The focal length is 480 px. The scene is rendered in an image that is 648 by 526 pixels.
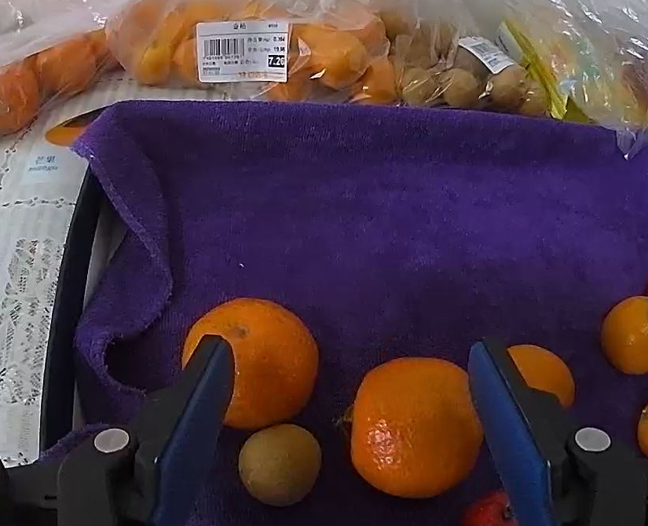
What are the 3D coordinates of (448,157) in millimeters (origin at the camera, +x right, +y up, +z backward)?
(65, 55, -245)

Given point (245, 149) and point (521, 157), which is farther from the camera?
point (521, 157)

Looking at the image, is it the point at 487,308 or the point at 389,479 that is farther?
the point at 487,308

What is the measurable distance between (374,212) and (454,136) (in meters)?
0.06

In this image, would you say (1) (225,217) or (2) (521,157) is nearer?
(1) (225,217)

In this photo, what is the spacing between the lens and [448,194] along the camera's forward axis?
239 mm

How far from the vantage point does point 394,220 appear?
0.22m

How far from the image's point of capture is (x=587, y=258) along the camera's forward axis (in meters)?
0.23

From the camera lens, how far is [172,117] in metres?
0.20

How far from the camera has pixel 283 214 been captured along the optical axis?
215 mm

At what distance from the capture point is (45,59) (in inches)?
9.16

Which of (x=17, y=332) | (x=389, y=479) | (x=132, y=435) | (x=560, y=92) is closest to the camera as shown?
(x=132, y=435)

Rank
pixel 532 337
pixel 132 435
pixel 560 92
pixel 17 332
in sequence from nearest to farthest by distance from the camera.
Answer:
pixel 132 435 → pixel 17 332 → pixel 532 337 → pixel 560 92

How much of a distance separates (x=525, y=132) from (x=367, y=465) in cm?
19.8

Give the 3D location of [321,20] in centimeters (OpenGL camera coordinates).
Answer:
(-0.3, 13.1, -23.9)

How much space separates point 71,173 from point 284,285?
0.12 m

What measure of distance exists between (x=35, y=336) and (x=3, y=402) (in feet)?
0.10

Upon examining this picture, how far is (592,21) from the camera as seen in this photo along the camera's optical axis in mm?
198

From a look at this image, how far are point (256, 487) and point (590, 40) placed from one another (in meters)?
0.26

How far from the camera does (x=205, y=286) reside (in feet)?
0.60

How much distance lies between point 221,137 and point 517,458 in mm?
180

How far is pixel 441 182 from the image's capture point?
243 mm

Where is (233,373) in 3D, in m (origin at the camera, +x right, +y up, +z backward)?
(-0.022, -0.027, -0.114)
